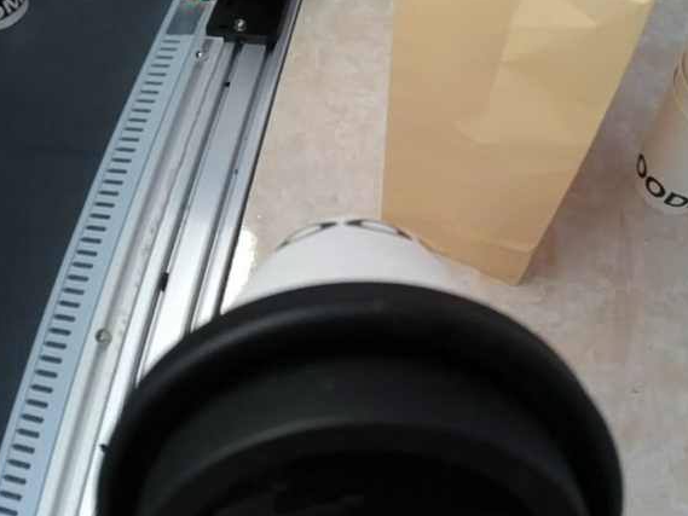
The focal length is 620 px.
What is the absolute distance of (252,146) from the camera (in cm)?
50.1

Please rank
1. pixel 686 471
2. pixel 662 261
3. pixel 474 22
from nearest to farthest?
pixel 474 22 < pixel 686 471 < pixel 662 261

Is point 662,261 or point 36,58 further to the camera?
point 36,58

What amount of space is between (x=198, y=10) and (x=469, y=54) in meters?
0.383

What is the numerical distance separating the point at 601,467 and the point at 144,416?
0.220ft

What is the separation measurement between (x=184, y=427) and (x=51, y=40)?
0.603 meters

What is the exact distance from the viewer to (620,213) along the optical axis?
468 mm

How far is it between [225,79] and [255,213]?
5.79 inches

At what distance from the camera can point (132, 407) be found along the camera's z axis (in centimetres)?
8.3

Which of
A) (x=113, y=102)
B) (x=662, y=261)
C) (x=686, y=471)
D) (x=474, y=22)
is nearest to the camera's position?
(x=474, y=22)

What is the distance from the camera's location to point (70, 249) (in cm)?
45.7

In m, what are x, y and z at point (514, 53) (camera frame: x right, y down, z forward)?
(0.082, -0.098, 0.281)

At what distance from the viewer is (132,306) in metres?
0.436

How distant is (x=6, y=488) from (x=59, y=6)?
475 mm

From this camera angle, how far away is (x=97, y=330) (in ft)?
1.388

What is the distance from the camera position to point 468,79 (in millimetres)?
305

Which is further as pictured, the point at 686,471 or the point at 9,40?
the point at 9,40

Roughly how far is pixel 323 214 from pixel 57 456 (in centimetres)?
25.9

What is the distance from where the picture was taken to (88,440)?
1.283 feet

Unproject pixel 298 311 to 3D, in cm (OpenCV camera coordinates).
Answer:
(-0.6, 0.7, 7.8)

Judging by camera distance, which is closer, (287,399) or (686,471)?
(287,399)

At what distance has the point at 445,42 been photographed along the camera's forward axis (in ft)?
0.955

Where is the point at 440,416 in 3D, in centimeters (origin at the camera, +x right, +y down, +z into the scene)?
(1.1, 1.9, 7.1)
